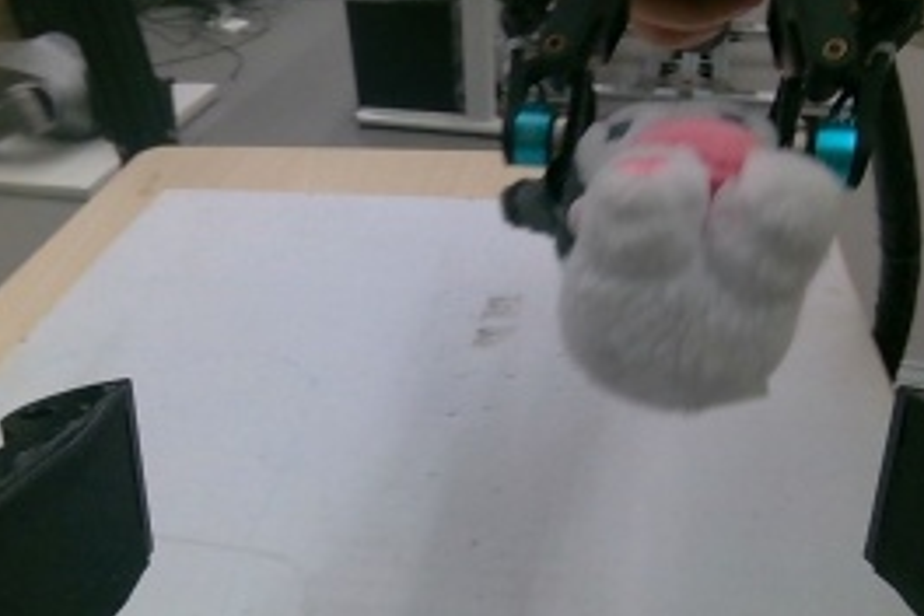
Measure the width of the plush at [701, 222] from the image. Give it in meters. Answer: 0.043 m
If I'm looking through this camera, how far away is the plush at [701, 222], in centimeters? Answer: 14.1 cm
